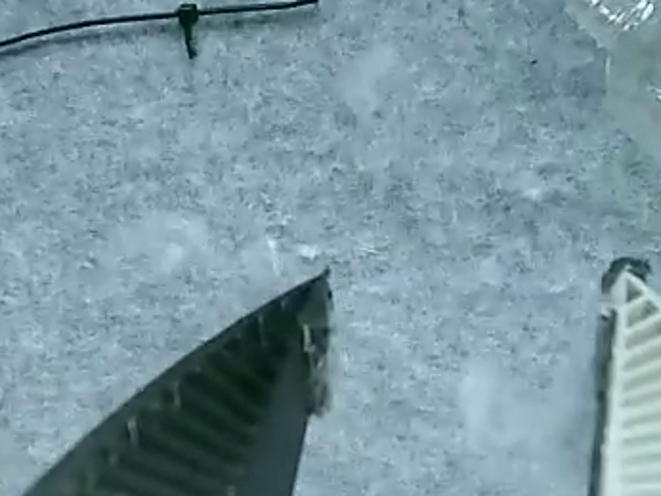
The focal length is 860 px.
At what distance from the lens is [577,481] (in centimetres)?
24.0

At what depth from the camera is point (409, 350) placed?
0.779 feet

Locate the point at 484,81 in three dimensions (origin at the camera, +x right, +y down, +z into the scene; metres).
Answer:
(0.039, -0.042, 0.214)

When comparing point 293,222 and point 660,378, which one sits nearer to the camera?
point 660,378

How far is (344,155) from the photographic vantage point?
0.739 feet

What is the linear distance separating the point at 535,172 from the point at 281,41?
7.4 cm

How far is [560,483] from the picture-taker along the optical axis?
24.1 centimetres

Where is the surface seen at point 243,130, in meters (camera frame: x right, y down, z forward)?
(-0.023, -0.031, 0.228)

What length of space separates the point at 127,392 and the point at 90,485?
16.8cm

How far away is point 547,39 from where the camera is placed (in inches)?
8.21

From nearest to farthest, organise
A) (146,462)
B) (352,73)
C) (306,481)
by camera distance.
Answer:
(146,462) → (352,73) → (306,481)

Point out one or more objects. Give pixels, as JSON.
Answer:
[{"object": "black cable tie", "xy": [188, 16]}]

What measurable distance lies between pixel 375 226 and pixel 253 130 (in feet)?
0.135

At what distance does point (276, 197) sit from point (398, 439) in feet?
0.250

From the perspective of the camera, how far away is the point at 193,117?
0.752ft

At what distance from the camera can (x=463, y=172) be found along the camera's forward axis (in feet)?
0.726

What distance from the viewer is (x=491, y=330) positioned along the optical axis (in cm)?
23.2

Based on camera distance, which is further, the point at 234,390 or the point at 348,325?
the point at 348,325
